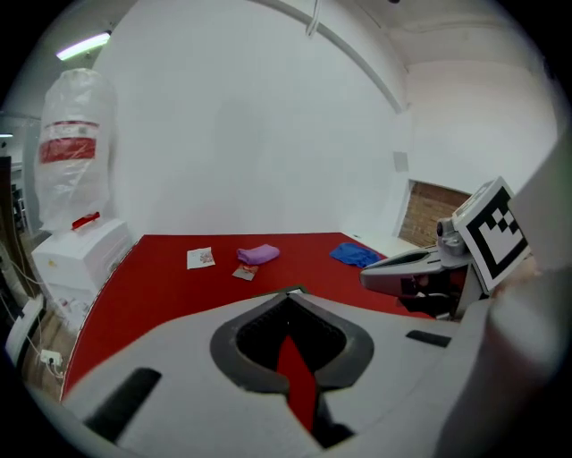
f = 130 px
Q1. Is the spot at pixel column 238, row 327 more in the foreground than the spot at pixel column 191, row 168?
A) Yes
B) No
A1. A)

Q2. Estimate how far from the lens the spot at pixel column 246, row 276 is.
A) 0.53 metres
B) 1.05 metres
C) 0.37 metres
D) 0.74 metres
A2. C)

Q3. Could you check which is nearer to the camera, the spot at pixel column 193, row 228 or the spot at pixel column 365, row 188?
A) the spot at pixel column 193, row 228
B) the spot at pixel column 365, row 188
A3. A)

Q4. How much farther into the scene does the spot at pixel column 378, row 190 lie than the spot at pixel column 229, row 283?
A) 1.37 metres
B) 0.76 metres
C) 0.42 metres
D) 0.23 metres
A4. B)

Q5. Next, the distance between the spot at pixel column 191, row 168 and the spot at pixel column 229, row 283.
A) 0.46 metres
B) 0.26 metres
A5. A)

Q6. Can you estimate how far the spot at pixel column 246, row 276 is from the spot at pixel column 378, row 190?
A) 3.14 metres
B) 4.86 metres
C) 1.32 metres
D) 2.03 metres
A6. C)

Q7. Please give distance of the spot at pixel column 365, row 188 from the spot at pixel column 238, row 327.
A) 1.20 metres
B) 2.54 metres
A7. A)

